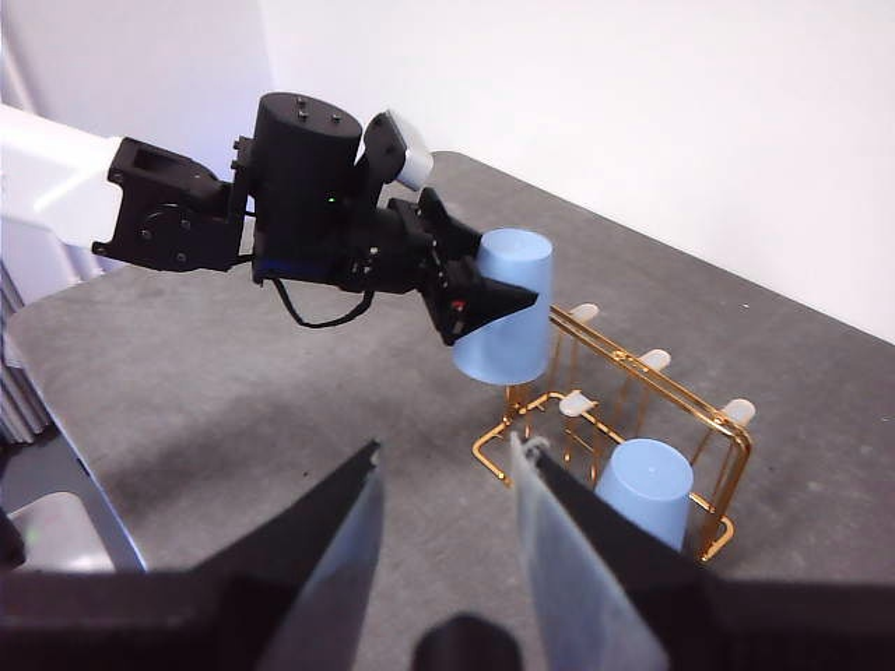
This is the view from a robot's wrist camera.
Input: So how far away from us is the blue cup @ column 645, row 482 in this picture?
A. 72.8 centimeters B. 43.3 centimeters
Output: B
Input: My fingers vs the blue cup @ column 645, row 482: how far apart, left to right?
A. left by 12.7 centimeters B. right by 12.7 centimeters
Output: B
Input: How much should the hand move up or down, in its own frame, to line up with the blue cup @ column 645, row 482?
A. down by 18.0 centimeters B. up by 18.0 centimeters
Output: A
